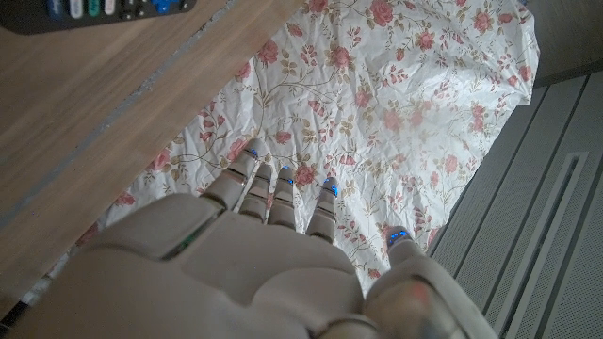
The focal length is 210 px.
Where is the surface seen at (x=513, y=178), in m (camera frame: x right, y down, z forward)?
(1.440, 0.009, 1.455)

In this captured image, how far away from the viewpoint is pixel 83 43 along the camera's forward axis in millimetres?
159

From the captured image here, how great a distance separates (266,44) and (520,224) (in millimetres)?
1692

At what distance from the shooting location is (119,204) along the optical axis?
1.526ft

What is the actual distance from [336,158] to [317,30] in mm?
339

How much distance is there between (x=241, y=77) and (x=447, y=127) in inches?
27.63

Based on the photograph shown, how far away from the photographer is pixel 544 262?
3.669 feet

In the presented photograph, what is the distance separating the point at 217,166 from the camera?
20.82 inches

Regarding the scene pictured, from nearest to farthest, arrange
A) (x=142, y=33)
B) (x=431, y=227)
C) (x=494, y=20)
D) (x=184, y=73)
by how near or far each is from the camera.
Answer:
(x=142, y=33)
(x=184, y=73)
(x=431, y=227)
(x=494, y=20)

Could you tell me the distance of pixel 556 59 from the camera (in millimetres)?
1619

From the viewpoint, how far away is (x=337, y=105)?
61.8 cm

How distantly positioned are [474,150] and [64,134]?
107.3 centimetres

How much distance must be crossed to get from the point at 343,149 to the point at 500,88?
2.375 feet

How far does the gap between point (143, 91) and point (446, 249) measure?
5.875 ft

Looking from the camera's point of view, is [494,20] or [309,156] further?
[494,20]

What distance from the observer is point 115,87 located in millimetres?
218

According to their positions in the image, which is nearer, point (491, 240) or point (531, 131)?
point (491, 240)

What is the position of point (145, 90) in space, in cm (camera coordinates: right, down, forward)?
(-20.1, -10.0, 26.5)

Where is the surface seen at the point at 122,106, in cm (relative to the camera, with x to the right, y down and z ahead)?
(-21.5, -7.7, 24.9)

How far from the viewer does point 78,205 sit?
333 millimetres

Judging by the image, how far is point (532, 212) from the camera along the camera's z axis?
1272 mm

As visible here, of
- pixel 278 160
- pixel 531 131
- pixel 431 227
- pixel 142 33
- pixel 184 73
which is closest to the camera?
pixel 142 33
